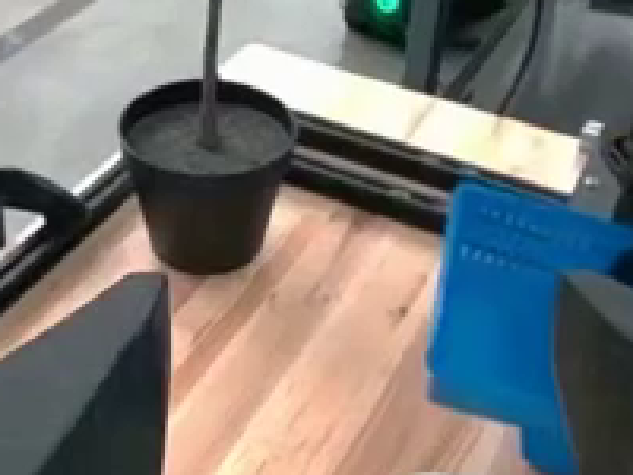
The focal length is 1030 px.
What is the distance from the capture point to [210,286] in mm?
719

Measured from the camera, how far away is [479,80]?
8.320 ft

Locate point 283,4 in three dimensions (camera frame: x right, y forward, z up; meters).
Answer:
(-0.100, 2.979, 0.689)

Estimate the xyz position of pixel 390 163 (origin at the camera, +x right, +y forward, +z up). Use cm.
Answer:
(5.9, 82.6, 6.1)

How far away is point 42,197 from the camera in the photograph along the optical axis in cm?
72.1

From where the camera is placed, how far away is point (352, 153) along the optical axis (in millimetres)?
837

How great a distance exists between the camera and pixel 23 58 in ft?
8.760

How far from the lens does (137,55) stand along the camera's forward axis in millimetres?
2706

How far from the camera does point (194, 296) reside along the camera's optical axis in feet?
2.326

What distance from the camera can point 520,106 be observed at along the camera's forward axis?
2432 millimetres

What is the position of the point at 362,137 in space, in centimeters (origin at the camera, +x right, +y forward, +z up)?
(3.7, 85.2, 8.4)

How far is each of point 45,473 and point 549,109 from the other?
2445 mm

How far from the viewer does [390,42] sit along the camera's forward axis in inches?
110.52
